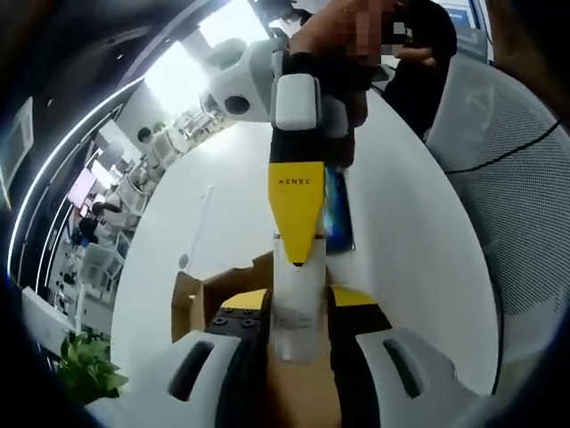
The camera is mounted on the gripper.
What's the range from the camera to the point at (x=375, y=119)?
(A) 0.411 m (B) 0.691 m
A
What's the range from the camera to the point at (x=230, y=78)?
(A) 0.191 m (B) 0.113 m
B
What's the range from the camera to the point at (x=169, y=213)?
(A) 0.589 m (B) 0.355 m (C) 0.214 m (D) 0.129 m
A
